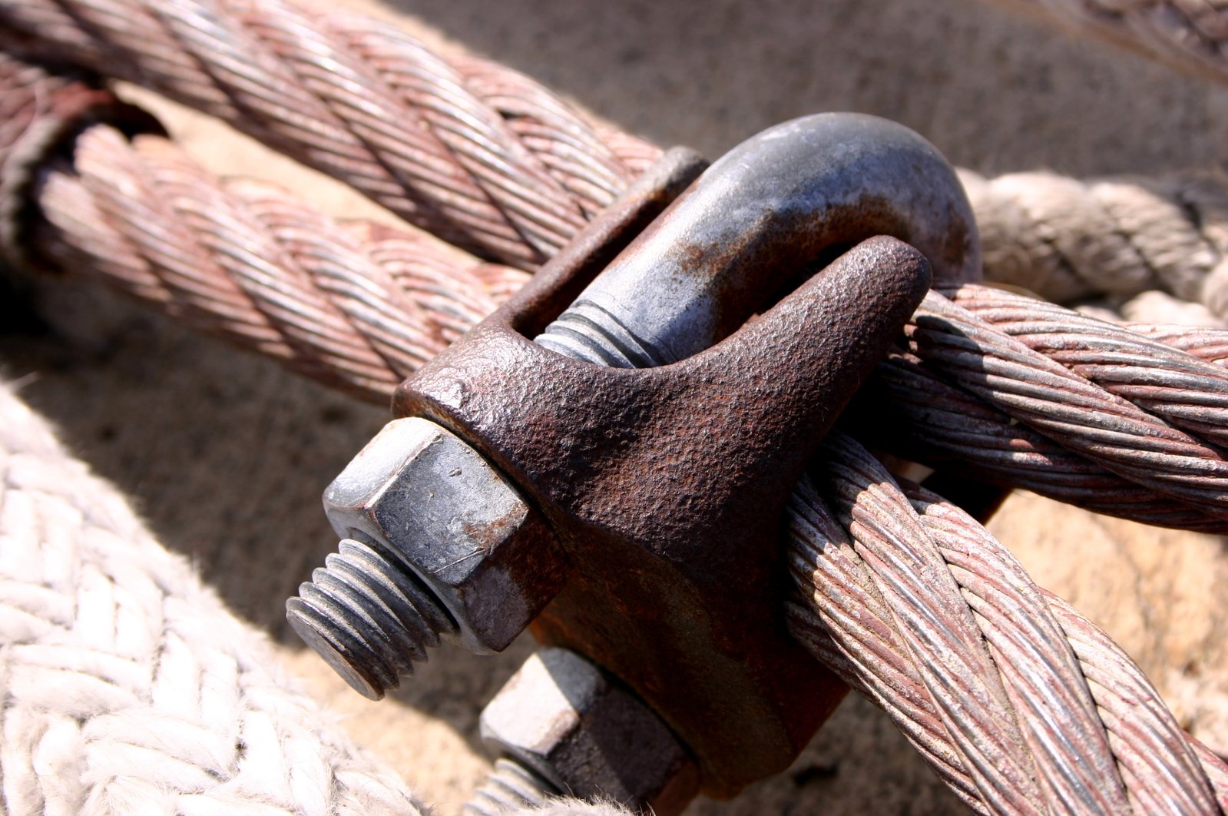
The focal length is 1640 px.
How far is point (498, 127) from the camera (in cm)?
22.5
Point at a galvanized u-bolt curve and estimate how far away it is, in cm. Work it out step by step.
Location: (621, 331)
Opposite edges: (312, 645), (906, 129)
Span in pixels = √((906 - 312)² + (645 - 129)²) = 787 px
Physical span ≈ 8.8 cm
Distance = focal length × physical span / span in pixels = 1640 × 8.8 / 787 = 18.3 cm
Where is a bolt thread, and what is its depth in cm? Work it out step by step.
Location: (369, 617)
Opposite edges: (312, 573), (424, 660)
Span in pixels = √((424 - 312)² + (660 - 573)²) = 142 px
Physical span ≈ 1.6 cm
Distance = focal length × physical span / span in pixels = 1640 × 1.6 / 142 = 18.5 cm
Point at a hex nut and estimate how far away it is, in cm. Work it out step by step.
Location: (450, 529)
Opposite edges: (364, 447), (541, 610)
Span in pixels = √((541 - 364)² + (610 - 447)²) = 241 px
Physical span ≈ 2.6 cm
Distance = focal length × physical span / span in pixels = 1640 × 2.6 / 241 = 17.7 cm
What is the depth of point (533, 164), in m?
0.222
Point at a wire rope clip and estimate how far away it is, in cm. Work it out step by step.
Location: (651, 439)
Opposite edges: (376, 694), (911, 134)
Span in pixels = √((911 - 376)² + (694 - 134)²) = 774 px
Physical span ≈ 8.6 cm
Distance = focal length × physical span / span in pixels = 1640 × 8.6 / 774 = 18.2 cm
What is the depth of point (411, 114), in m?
0.232
